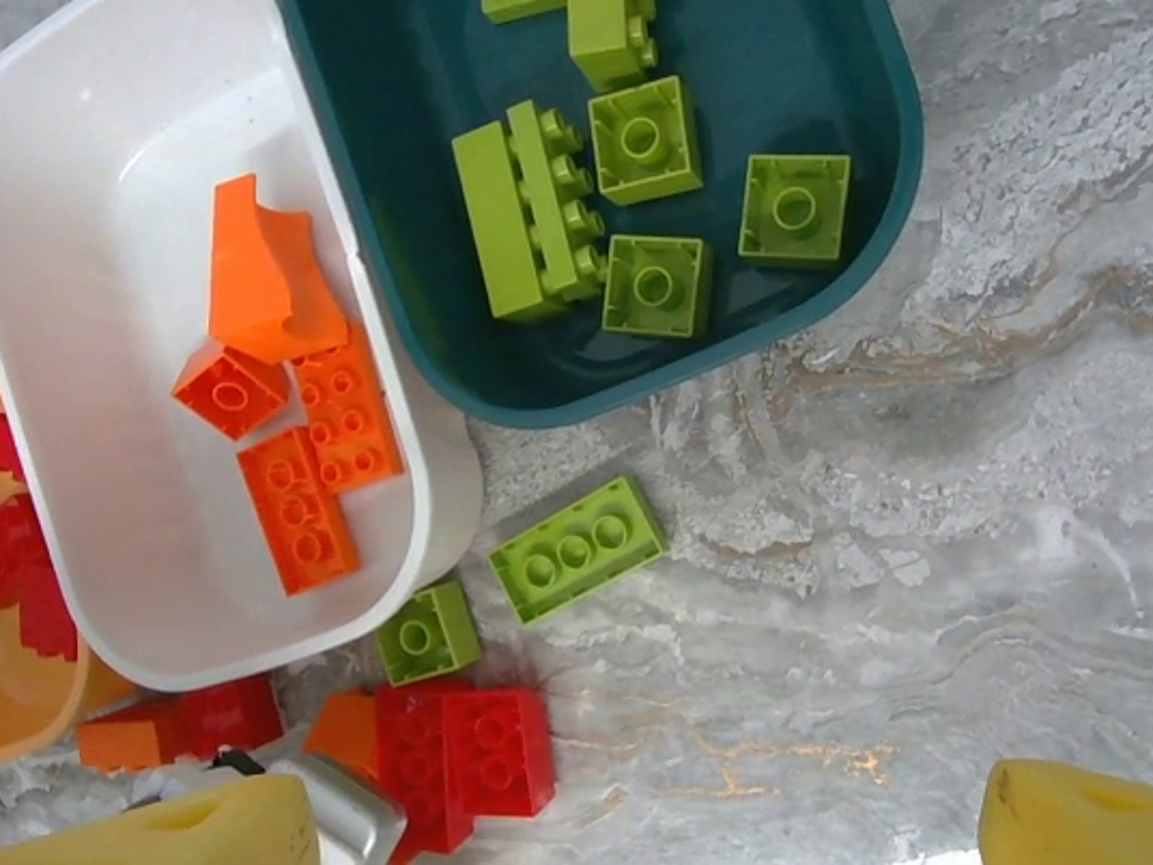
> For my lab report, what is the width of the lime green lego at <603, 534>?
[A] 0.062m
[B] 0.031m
[B]
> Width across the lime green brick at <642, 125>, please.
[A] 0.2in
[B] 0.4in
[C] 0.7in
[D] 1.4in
[D]
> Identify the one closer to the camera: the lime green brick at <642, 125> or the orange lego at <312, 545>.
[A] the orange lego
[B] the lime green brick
[B]
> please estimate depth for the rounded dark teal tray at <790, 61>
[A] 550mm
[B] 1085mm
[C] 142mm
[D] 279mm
[D]
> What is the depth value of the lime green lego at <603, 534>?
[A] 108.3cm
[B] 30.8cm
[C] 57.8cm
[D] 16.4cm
[B]
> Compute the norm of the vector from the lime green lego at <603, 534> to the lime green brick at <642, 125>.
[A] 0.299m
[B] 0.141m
[B]
